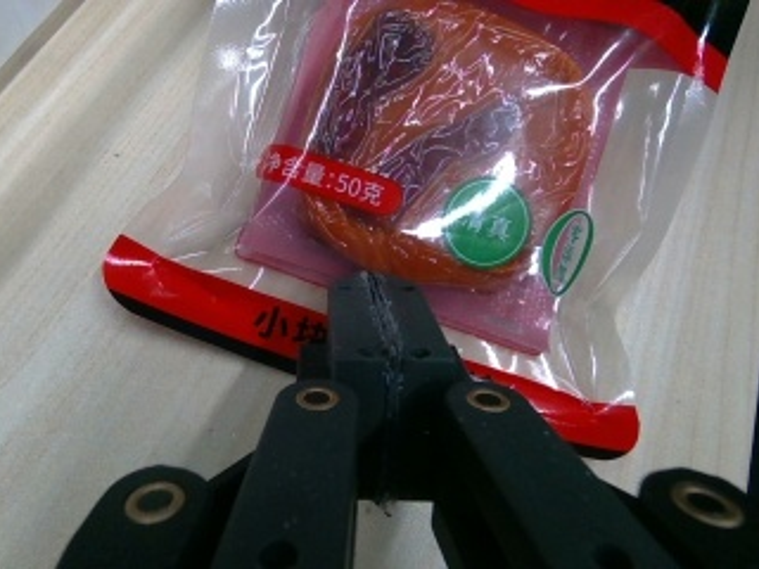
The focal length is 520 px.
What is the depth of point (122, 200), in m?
0.120
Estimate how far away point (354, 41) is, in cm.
9.1
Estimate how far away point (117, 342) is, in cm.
10.9
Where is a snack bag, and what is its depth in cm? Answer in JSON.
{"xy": [444, 143], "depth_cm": 8.9}
